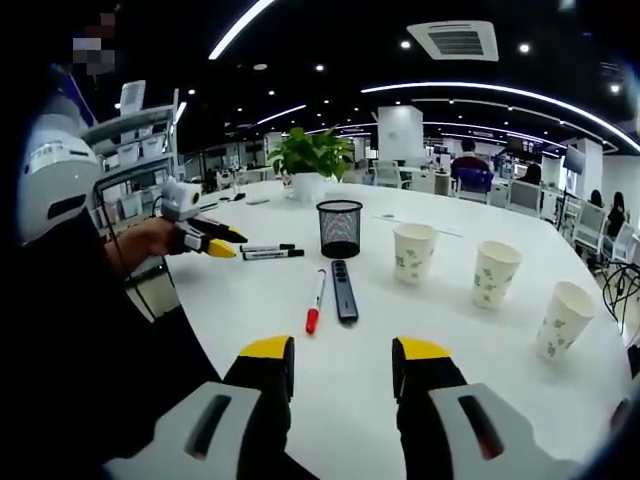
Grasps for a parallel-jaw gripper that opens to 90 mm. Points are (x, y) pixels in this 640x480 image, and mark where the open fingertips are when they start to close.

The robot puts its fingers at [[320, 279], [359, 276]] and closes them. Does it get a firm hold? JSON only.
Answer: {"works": false, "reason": "blocked"}

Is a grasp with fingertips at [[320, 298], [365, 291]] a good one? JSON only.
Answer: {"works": false, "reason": "blocked"}

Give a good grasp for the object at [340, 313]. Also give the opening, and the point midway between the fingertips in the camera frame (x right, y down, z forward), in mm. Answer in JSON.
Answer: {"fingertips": [[329, 294], [355, 289]], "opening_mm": 39, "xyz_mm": [10, 72, 307]}

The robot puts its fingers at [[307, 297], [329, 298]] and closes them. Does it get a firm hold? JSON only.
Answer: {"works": true}

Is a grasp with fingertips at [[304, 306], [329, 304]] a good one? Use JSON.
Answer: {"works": true}

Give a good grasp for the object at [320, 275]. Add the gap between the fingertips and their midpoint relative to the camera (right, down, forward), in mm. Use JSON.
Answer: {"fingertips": [[306, 300], [329, 301]], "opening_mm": 33, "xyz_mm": [-26, 81, 290]}

